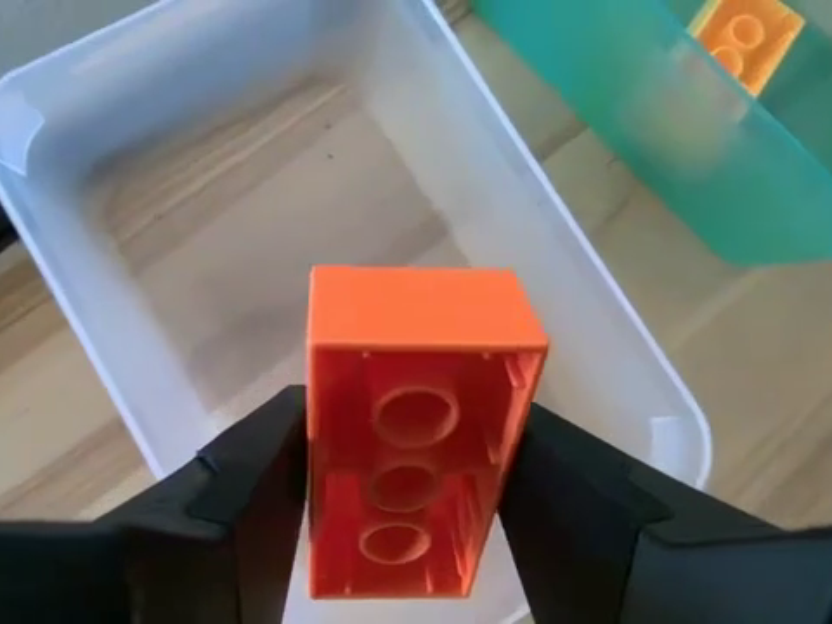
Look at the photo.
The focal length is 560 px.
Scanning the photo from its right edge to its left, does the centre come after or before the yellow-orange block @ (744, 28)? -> After.
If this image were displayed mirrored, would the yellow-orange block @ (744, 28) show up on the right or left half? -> Left.
